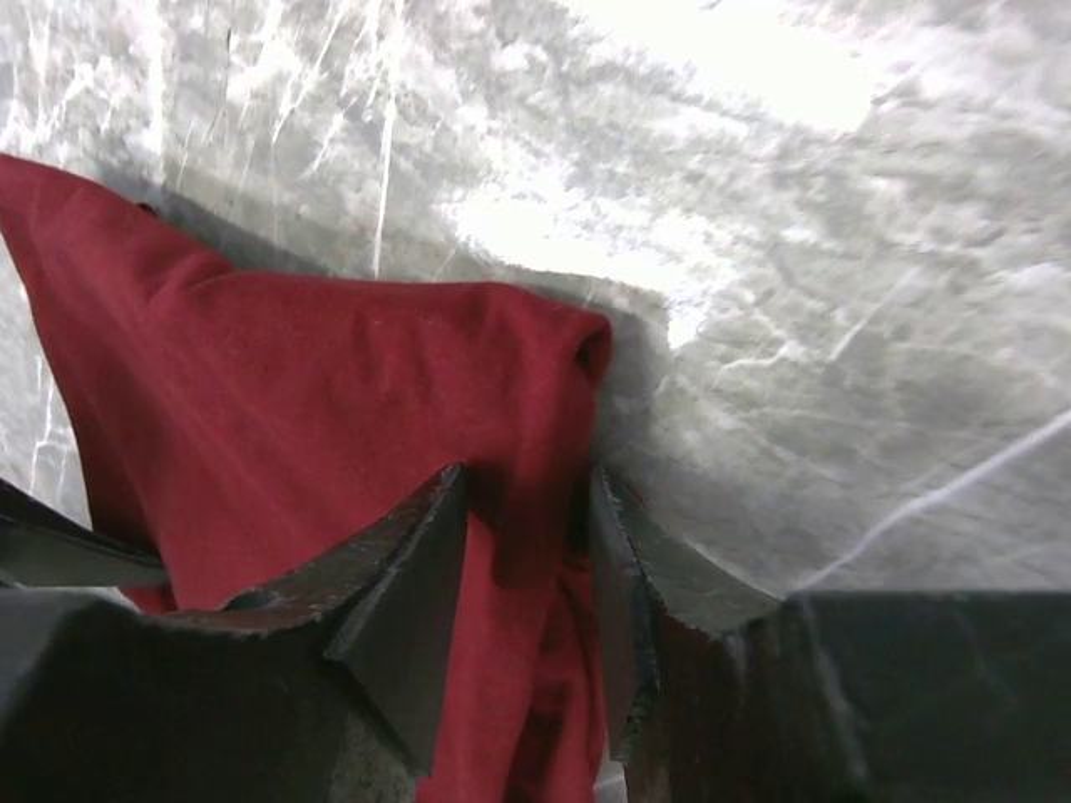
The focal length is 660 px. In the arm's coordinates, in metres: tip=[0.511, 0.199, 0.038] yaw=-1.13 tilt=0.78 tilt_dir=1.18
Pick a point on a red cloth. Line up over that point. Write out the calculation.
Red cloth: pixel (258, 414)
Going straight down, the gripper lands at: (525, 479)
Error right in the image ≈ -0.088 m
Error up in the image ≈ 0.001 m
Image right, in the arm's axes = (cos(yaw), sin(yaw)) = (cos(-1.13), sin(-1.13)) = (0.427, -0.904)
Image up, in the arm's axes = (-sin(yaw), cos(yaw)) = (0.904, 0.427)
Move = error right × image right + error up × image up = -0.088 × (0.427, -0.904) + 0.001 × (0.904, 0.427) = (-0.037, 0.080) m
New position = tip + move = (0.511, 0.199) + (-0.037, 0.080) = (0.474, 0.279) m
Distance to move = √((-0.037)² + 0.080²) = 0.088 m
Lined up already (within 0.02 m)? 0.088 ≥ 0.02, so no
